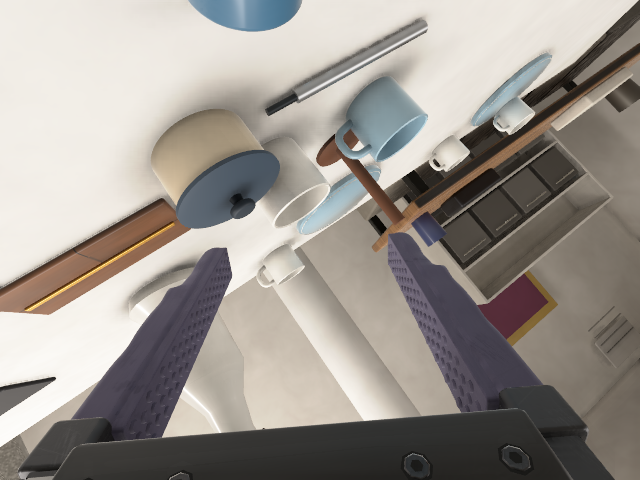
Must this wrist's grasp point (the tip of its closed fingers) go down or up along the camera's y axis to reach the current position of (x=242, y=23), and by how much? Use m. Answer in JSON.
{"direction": "up", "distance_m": 0.118}

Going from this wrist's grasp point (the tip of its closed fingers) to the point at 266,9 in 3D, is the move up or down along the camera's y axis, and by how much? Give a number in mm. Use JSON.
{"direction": "up", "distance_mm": 122}

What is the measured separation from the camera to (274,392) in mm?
3532

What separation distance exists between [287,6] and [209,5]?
0.04m

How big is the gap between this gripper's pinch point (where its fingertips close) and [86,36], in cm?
17.7

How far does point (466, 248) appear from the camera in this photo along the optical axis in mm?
2878

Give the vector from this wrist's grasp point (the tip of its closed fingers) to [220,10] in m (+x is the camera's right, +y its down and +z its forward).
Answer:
(-0.043, -0.120, -0.007)

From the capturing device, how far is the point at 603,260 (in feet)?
13.89

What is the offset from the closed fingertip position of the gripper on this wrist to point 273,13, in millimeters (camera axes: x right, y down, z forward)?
(-18, -123, -2)

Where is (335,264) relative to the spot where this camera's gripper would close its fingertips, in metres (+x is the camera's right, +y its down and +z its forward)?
(0.193, 0.288, 3.794)

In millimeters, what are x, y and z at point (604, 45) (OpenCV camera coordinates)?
(1648, -1127, 1901)

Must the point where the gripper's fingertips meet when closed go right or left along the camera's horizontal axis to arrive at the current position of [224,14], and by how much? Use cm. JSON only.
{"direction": "left", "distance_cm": 4.2}

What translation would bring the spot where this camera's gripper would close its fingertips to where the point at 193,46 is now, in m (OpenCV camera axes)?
(-0.083, -0.144, 0.063)

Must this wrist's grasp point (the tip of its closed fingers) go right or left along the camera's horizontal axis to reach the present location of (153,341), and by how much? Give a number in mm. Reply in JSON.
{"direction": "left", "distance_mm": 44}

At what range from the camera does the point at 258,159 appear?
0.29m

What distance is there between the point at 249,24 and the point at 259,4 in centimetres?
1.2

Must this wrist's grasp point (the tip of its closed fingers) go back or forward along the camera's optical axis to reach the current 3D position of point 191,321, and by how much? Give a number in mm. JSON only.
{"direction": "back", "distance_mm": 54}

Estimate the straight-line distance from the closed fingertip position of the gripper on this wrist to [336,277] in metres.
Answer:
3.78

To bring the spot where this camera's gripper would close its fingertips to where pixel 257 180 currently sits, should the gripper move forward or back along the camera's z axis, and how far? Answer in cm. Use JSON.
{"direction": "forward", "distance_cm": 15.1}
